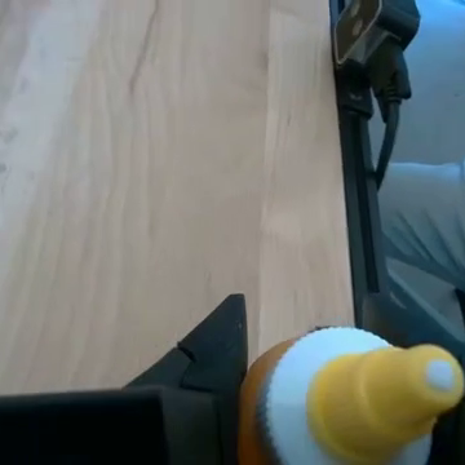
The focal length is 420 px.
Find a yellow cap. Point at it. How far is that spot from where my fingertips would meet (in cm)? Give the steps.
Where the fingertips would meet: pixel (308, 309), depth ≈ 11.0 cm
Yellow cap: pixel (382, 392), depth ≈ 5.7 cm
Ahead = object depth − fingertip depth = 5.7 − 11.0 = -5.3 cm
Right of the fingertips ≈ 0.5 cm
Down from the fingertips ≈ 0.2 cm
Distance = √(ahead² + right² + down²) = √((-5.3)² + 0.5² + 0.2²) = 5.3 cm
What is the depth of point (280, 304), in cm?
17.9
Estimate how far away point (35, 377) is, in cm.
13.6
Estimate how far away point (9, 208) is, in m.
0.158
